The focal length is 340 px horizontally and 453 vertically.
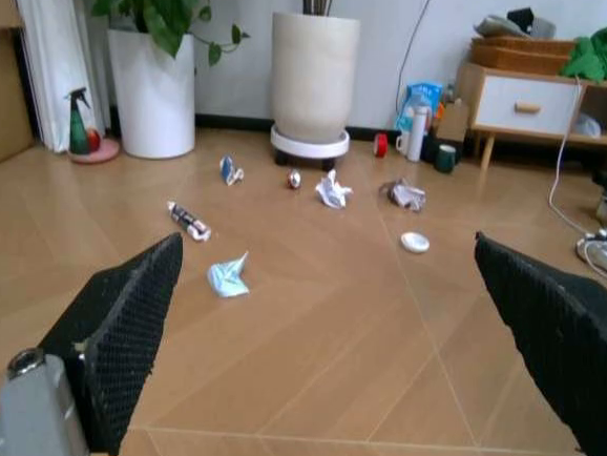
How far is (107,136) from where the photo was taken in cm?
170.8

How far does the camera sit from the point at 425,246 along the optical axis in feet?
3.65

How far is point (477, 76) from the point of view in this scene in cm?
171.2

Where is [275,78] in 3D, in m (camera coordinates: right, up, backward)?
(-0.126, 0.505, -1.528)

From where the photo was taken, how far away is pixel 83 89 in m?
1.39

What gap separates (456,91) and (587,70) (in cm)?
57.2

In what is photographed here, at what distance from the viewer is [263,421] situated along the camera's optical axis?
61.1cm

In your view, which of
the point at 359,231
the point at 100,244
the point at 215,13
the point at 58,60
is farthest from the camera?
the point at 215,13

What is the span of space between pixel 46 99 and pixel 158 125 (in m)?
0.46

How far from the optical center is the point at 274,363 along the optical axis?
714mm

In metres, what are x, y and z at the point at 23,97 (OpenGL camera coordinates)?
(-1.227, 0.430, -1.430)

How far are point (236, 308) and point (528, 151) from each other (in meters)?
2.07

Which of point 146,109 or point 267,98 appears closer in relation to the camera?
point 146,109

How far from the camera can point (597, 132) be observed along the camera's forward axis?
5.669ft

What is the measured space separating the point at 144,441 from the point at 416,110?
1632 mm

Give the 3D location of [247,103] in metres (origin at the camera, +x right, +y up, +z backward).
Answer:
(-0.326, 0.540, -1.960)

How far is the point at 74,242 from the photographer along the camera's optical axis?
97.2 cm

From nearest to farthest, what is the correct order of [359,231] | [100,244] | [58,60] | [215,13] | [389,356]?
[389,356]
[100,244]
[359,231]
[58,60]
[215,13]

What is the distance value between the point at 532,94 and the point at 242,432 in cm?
179.9

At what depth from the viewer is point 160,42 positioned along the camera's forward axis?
1.31m

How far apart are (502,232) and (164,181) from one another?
132.3cm

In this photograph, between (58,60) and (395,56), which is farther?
(395,56)

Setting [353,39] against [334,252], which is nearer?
[334,252]
